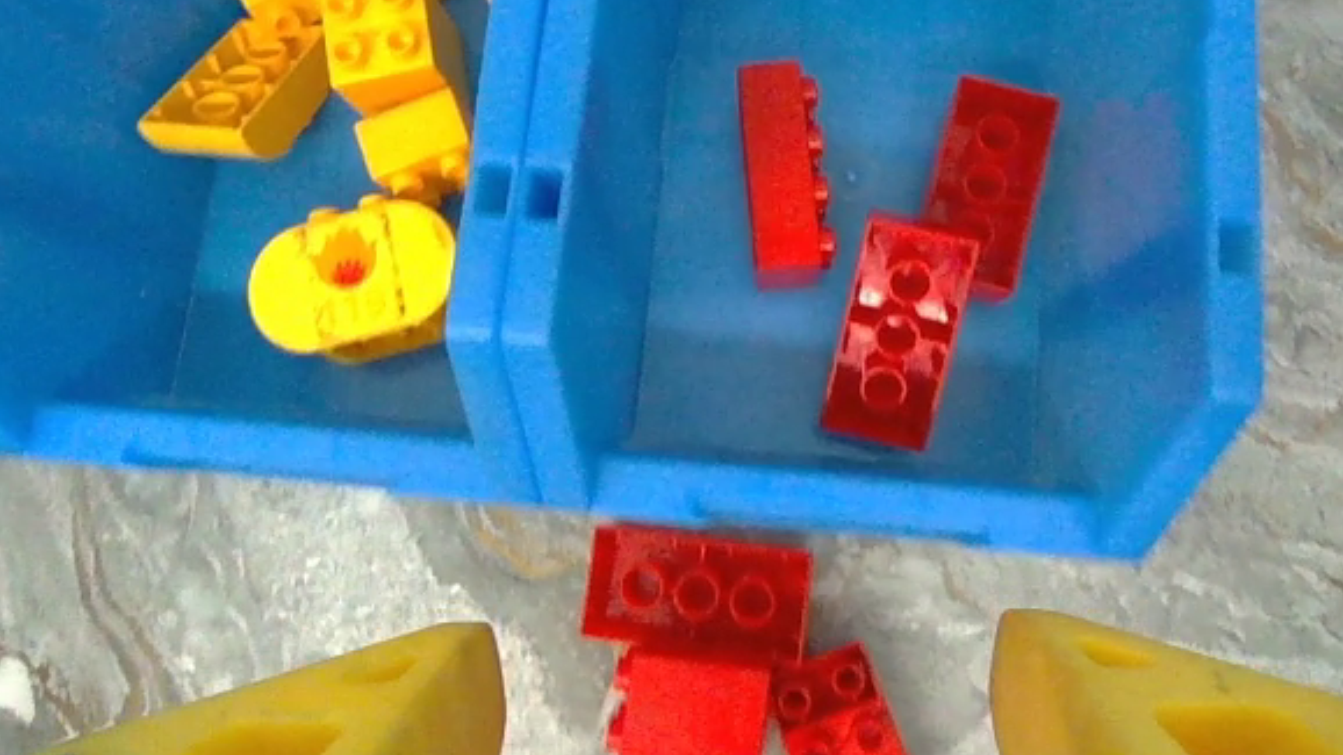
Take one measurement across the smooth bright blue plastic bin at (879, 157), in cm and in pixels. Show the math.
Real size ≈ 15.1 cm
Edge pixels: (523, 157), (1255, 157)
Size in pixels = 1255 − 523 = 732 px
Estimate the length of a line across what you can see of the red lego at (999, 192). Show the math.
Real size ≈ 3.2 cm
Edge pixels: (935, 177), (1037, 202)
Size in pixels = √((1037 − 935)² + (202 − 177)²) = 105 px
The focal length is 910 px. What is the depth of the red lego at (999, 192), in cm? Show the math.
Distance from the camera = focal length × real size ÷ size in pixels = 910 × 3.2 ÷ 105 = 27.7 cm
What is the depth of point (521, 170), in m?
0.189
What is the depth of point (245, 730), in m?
0.070
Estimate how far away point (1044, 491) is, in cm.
23.3
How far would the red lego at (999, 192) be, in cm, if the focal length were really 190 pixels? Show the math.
Distance from the camera = focal length × real size ÷ size in pixels = 190 × 3.2 ÷ 105 = 5.8 cm
